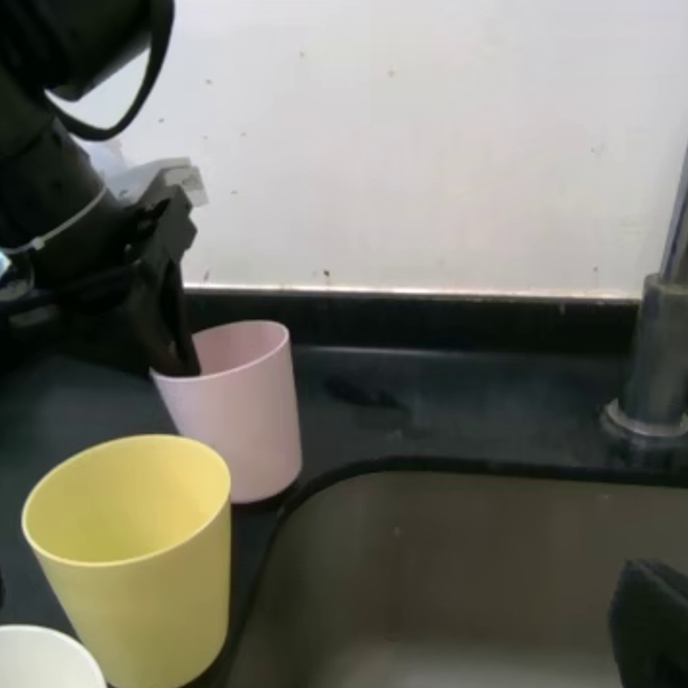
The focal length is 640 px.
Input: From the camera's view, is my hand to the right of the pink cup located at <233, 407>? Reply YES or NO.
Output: YES
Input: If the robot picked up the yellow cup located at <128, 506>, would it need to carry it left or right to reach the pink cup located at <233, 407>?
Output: right
